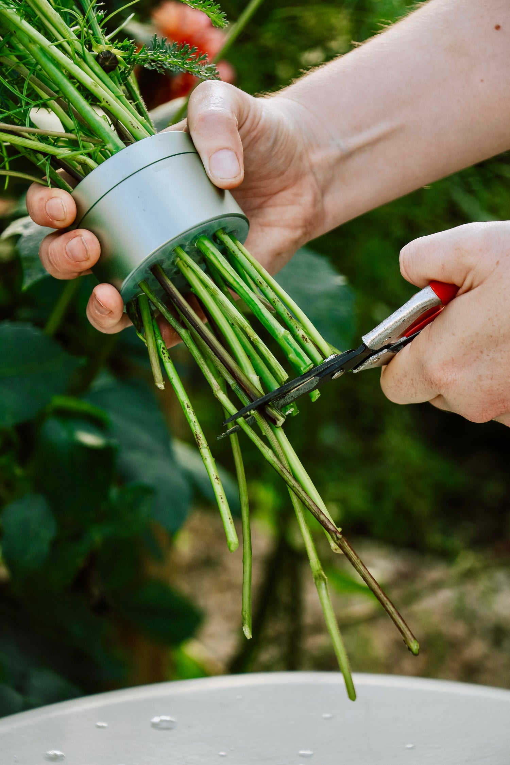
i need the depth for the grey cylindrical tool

45.1 cm.

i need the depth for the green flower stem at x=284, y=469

43.9 cm.

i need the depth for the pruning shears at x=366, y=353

47.4 cm.

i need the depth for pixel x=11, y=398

59.7 cm.

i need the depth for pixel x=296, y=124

60.4 cm.

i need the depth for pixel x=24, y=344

60.9 cm.

